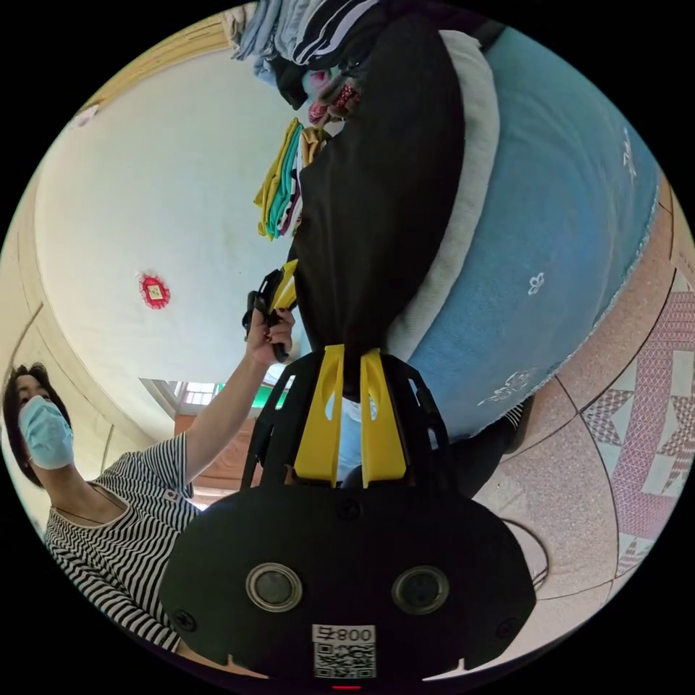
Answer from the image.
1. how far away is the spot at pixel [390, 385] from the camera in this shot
0.091m
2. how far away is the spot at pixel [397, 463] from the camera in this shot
0.063m
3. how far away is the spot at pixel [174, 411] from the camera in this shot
1.893m
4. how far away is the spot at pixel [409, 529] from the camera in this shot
0.039m
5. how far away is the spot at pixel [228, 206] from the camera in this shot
0.721m
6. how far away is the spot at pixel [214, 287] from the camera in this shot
1.012m
